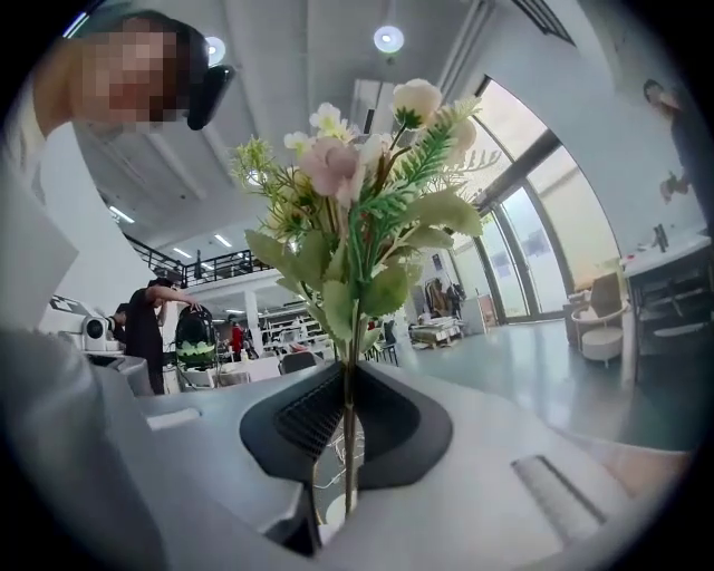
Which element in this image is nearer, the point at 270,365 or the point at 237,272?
the point at 270,365

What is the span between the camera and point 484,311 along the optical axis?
301.2cm

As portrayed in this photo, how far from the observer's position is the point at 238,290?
4.15 metres

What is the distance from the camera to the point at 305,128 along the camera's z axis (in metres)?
3.52

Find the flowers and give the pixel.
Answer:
(359, 200)

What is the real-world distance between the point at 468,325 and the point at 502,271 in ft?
4.40

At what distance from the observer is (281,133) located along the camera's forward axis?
11.380ft

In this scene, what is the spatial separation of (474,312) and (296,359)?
11.289 ft

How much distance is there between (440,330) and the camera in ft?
10.16

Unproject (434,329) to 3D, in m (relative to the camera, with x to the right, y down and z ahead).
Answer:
(1.641, 1.018, 3.240)

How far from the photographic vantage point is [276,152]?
3.95 metres

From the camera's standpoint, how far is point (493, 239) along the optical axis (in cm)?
280.2

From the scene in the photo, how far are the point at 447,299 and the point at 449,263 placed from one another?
948mm

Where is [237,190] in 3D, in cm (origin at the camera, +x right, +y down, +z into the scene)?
(-412.0, -315.4, 475.6)

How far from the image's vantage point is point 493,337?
96.44 inches

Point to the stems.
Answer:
(349, 436)

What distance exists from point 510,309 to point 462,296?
42.59 inches

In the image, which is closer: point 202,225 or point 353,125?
point 353,125

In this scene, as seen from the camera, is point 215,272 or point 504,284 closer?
point 504,284
